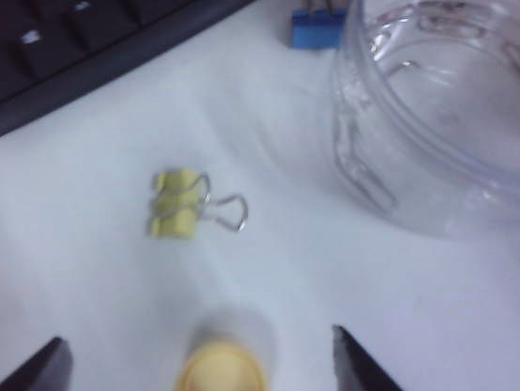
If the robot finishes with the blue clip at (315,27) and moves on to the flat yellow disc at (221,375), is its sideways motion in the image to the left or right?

left

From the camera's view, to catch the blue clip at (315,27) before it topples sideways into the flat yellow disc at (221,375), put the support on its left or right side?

left

